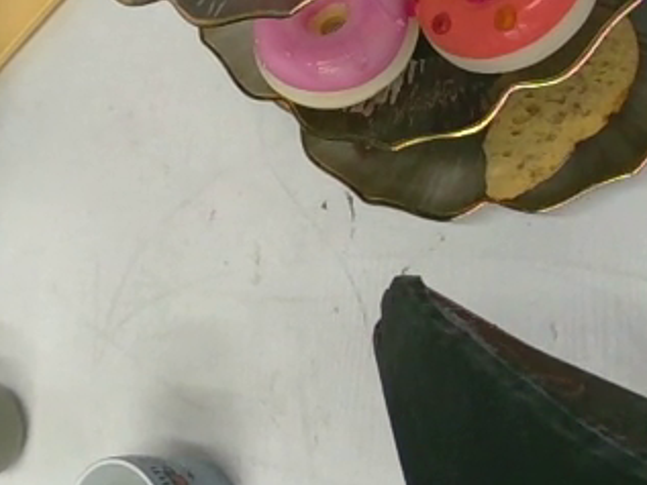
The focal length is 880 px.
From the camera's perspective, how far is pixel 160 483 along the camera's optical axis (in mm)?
450

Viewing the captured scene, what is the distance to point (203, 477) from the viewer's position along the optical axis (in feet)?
1.636

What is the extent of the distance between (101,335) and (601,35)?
38.1 cm

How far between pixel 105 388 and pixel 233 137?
0.189 m

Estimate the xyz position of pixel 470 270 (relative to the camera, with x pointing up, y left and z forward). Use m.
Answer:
(-0.014, -0.073, 0.482)

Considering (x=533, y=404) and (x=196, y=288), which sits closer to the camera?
(x=533, y=404)

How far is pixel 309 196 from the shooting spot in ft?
1.732

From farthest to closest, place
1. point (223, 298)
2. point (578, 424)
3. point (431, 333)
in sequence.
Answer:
1. point (223, 298)
2. point (431, 333)
3. point (578, 424)

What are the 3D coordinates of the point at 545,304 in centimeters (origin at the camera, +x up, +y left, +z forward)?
(-3.0, -10.6, 46.4)

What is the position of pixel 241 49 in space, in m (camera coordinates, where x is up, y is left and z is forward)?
(0.084, 0.036, 0.380)

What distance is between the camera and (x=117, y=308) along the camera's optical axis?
0.584 meters

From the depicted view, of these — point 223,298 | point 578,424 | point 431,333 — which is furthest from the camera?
point 223,298

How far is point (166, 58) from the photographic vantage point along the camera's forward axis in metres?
0.588

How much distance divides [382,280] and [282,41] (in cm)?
18.1

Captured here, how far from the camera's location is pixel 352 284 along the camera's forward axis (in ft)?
1.677

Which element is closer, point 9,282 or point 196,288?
point 196,288

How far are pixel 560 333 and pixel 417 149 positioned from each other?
0.112 meters

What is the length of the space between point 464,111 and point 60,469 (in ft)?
1.278

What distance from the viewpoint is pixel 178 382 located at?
1.819 ft

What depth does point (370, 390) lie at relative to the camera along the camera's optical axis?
0.499 m

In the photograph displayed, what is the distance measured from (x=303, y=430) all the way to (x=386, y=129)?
0.213 metres

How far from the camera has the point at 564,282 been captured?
461 mm

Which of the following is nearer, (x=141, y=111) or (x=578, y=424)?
(x=578, y=424)
